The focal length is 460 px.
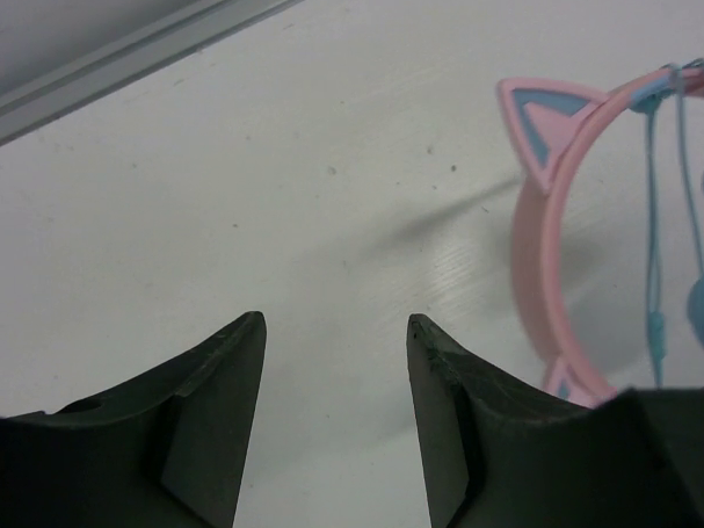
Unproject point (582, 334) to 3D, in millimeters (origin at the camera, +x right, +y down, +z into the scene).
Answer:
(198, 61, 385)

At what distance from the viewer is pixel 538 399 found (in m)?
0.08

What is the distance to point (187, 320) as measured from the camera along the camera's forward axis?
1.281 ft

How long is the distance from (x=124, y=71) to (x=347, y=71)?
21.2 centimetres

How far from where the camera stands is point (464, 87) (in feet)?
1.35

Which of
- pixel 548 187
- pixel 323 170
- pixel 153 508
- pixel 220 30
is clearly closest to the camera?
pixel 153 508

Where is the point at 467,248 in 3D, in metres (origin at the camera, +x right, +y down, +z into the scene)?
(0.101, -0.013, 0.395)

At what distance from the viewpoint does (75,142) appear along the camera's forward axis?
1.348 ft

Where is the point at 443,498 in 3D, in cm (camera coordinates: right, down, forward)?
(1.9, 4.8, 9.2)

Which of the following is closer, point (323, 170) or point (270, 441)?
point (270, 441)

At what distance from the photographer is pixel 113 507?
62mm

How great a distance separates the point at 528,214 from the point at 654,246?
0.26 meters

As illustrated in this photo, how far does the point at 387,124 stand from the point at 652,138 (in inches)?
9.33

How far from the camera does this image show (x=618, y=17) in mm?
418

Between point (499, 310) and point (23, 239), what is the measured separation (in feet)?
1.39

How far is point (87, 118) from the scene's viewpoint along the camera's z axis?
41.4 cm

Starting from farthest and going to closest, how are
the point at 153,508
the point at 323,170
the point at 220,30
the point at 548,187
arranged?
the point at 220,30, the point at 323,170, the point at 548,187, the point at 153,508

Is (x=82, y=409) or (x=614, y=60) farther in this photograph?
(x=614, y=60)

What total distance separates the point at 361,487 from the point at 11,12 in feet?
1.65

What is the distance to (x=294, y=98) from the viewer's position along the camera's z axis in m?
0.41

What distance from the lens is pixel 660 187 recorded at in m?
0.40

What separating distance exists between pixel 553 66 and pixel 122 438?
0.46m
